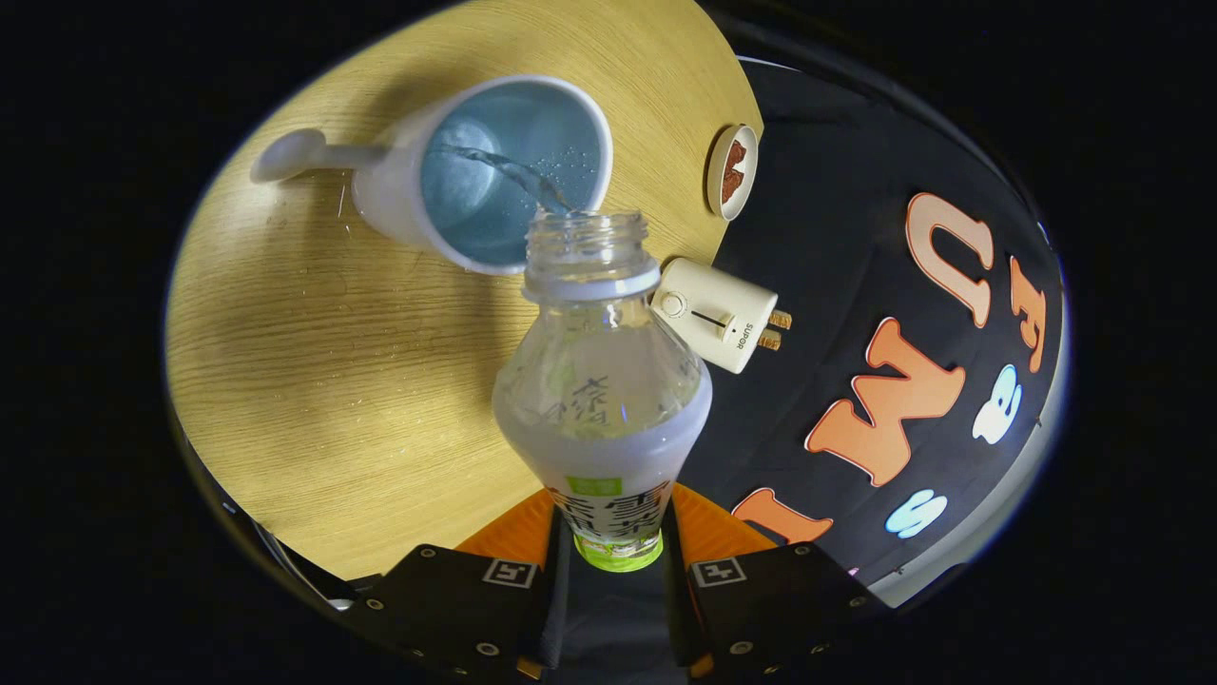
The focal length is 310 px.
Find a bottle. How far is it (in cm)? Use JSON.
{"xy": [602, 383], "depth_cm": 6.6}
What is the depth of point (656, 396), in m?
0.067
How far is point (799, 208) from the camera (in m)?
0.504
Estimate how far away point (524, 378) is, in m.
0.072
